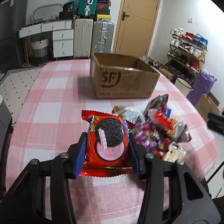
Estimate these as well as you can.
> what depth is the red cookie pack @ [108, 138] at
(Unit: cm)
About 10.2 cm from the camera.
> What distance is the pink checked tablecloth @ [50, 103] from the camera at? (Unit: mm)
The depth is 265 mm.
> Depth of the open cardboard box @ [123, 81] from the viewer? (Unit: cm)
Roughly 30.3 cm.
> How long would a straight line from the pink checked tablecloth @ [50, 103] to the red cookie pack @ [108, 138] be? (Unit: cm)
Roughly 24.1 cm.
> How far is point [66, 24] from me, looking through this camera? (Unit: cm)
It's 123.1 cm away.
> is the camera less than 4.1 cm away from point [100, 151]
no
